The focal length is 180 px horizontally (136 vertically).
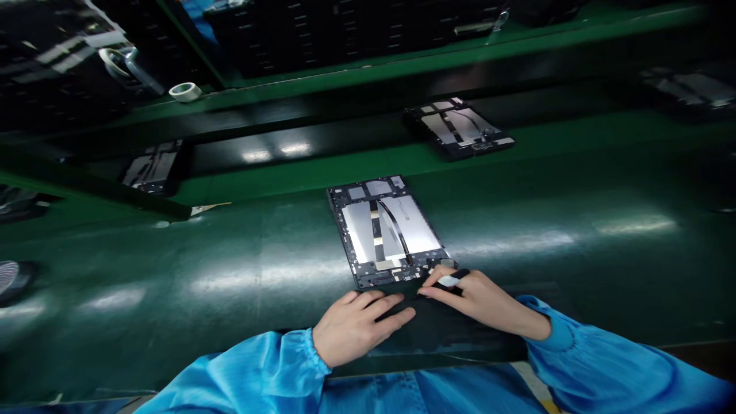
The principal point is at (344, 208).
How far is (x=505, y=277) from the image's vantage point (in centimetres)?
28.1

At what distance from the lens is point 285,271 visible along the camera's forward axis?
1.065 ft

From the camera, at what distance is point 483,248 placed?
1.007ft

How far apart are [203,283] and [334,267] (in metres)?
0.245

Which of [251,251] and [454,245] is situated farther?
[251,251]

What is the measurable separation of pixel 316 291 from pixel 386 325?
0.393 ft

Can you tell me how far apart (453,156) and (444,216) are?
0.184 metres

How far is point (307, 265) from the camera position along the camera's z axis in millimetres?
325

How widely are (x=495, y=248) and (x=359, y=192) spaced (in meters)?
0.264

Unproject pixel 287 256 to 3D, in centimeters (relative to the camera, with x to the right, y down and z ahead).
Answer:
(-10.6, 11.8, 33.8)

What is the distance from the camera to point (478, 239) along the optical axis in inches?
12.38

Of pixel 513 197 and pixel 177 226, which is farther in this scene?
pixel 177 226

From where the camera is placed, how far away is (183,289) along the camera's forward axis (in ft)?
1.095

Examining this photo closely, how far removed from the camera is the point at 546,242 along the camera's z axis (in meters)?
0.303

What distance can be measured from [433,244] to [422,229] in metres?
0.035

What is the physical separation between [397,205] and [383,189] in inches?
2.03

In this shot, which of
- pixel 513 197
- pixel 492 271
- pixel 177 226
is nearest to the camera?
pixel 492 271

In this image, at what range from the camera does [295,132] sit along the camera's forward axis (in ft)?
2.191

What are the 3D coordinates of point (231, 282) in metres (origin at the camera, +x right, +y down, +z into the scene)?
(-0.203, 0.175, 0.326)

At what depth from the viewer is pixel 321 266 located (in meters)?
0.322

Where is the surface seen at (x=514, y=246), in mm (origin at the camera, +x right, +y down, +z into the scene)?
(283, 84, 305)

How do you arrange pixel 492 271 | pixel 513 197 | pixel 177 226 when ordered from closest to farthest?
pixel 492 271, pixel 513 197, pixel 177 226
